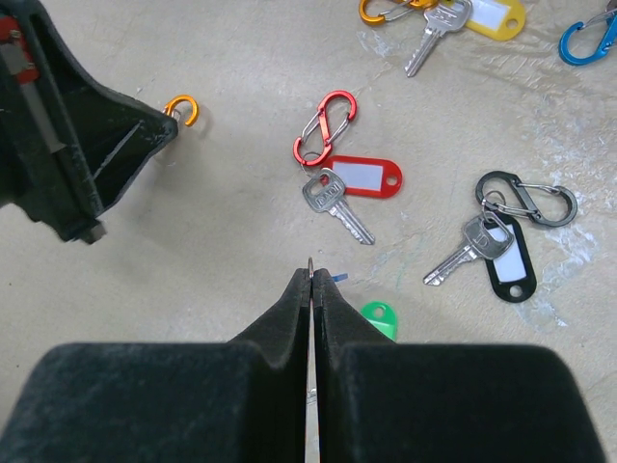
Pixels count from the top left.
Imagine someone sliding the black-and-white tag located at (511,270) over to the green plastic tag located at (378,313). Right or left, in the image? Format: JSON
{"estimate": "left"}
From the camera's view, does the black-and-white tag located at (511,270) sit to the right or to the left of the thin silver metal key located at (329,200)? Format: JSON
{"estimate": "right"}
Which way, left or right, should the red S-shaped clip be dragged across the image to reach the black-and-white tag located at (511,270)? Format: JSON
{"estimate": "right"}
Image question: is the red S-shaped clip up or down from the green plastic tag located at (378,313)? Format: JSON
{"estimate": "up"}
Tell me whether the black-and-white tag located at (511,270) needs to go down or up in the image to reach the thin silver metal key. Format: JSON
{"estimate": "up"}
